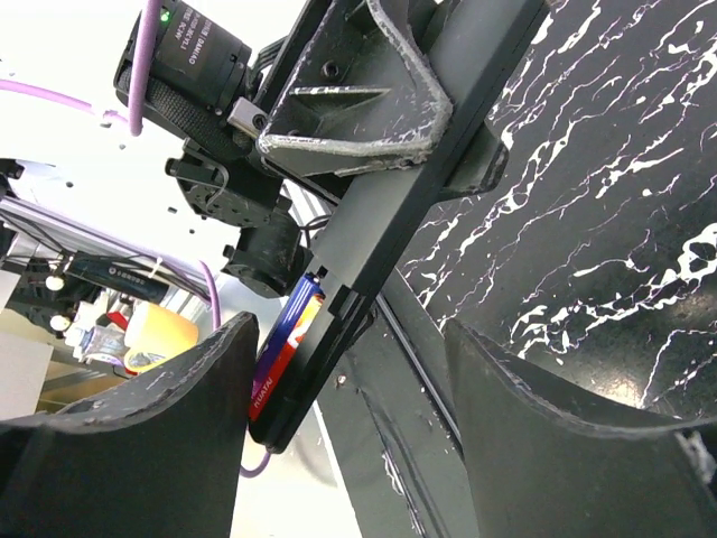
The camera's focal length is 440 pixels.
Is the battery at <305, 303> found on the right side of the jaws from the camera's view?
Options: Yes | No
No
